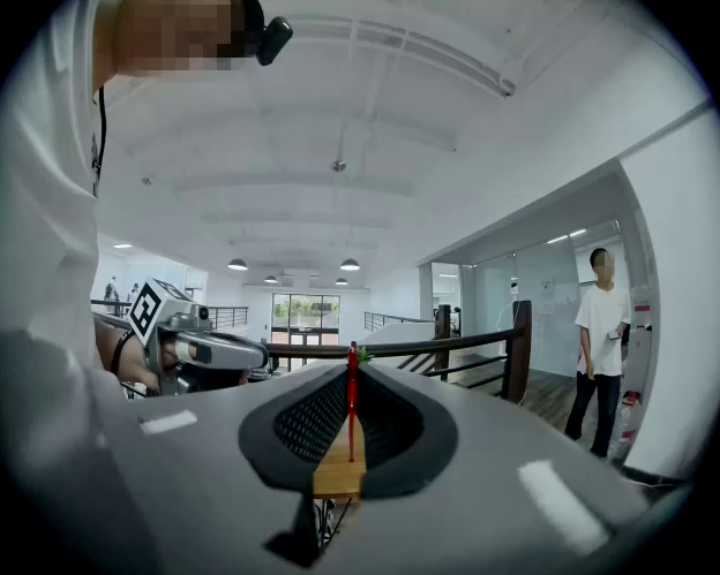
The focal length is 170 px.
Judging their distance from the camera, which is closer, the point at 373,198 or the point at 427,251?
the point at 427,251

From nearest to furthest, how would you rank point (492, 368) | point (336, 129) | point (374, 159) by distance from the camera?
point (336, 129) < point (374, 159) < point (492, 368)

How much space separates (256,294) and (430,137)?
737.3 centimetres

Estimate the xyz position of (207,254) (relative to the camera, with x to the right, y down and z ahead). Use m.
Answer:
(-4.832, -1.017, 4.339)

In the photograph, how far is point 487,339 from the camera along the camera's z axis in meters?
1.290

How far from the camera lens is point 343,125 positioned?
1.848 m

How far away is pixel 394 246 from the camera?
4.781m

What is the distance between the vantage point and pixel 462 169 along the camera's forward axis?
206.5 cm

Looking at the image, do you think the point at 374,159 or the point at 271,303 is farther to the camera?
the point at 271,303

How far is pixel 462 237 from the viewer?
2276 mm

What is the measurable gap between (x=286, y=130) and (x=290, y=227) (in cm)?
291.1

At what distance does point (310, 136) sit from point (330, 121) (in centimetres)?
41.2

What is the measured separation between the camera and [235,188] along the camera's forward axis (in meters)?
2.916

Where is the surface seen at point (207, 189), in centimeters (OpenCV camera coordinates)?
(-335.7, -213.0, 270.4)

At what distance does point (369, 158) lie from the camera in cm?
257.0

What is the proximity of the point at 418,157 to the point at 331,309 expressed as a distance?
5.650 meters

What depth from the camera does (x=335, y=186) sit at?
3.265 meters

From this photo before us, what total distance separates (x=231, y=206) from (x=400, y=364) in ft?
16.960

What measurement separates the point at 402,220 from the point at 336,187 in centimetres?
187.7

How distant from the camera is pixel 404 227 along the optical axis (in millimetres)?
4117

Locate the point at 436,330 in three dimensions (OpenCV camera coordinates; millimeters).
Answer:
(1362, 764, 2915)

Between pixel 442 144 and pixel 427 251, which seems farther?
pixel 427 251

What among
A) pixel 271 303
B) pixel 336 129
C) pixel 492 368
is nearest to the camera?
pixel 336 129
